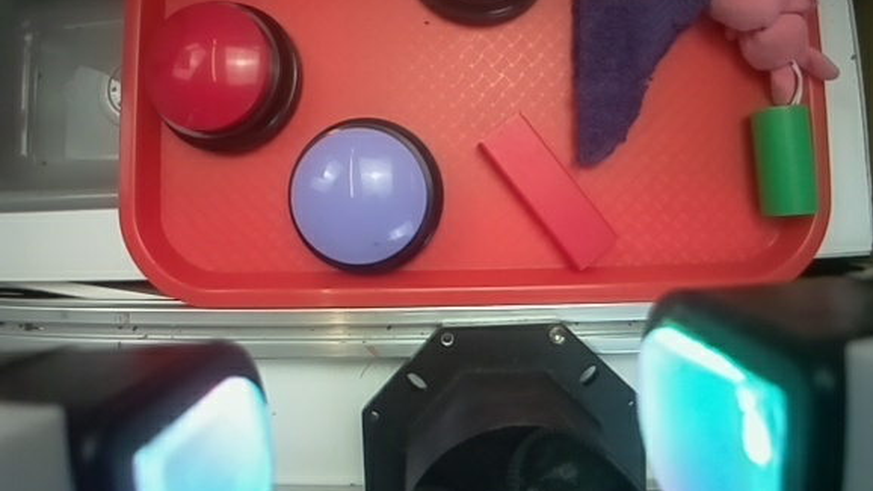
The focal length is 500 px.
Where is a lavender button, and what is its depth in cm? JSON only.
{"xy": [364, 191], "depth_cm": 24.9}
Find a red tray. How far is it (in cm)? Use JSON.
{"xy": [168, 233], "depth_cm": 28.3}
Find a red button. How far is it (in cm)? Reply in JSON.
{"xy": [216, 70], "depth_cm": 25.2}
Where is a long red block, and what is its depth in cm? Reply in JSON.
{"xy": [547, 191], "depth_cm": 27.1}
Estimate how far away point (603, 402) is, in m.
0.259
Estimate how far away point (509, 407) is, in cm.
21.3
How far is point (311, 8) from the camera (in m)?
0.289
